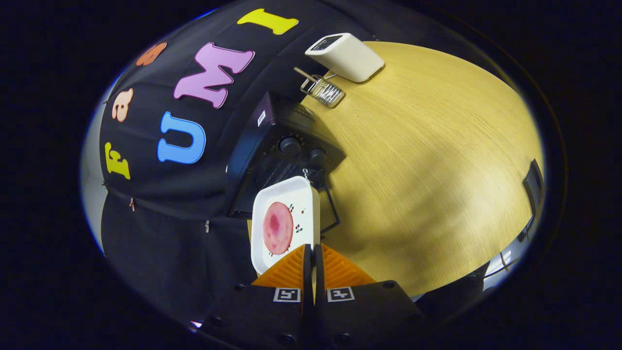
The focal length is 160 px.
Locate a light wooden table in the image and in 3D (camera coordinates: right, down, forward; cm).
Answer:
[427,160], at (18.7, -4.0, 21.5)

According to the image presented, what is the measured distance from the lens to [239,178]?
310mm

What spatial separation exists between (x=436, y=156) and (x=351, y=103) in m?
0.279

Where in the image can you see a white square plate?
(284, 218)

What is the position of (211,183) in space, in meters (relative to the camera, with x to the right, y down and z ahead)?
(-0.673, 0.012, 0.875)

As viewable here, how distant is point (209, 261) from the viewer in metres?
0.653

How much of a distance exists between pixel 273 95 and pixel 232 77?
0.421 m

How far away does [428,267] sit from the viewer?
17.5cm

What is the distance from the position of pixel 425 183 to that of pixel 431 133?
0.337 ft

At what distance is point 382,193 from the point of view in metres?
0.276

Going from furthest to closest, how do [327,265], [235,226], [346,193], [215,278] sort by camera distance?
[235,226]
[215,278]
[346,193]
[327,265]

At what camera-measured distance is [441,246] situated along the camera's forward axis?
0.170m

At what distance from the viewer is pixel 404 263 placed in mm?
213

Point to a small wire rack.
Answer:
(323, 90)

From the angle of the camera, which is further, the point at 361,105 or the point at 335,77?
the point at 335,77

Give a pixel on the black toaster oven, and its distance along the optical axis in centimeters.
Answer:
(272, 146), 25.9 centimeters

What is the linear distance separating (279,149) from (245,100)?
575 mm

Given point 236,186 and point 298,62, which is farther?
point 298,62

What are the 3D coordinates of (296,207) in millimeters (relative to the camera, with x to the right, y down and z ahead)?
(-22, 36, 189)

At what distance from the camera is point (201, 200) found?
851mm

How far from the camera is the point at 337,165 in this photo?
0.361 m
